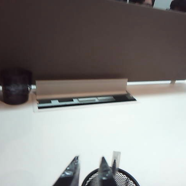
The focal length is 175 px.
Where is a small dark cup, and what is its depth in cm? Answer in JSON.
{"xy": [15, 85], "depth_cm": 53.8}
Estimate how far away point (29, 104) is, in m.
0.574
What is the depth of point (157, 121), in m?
0.608
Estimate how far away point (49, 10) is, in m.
0.542
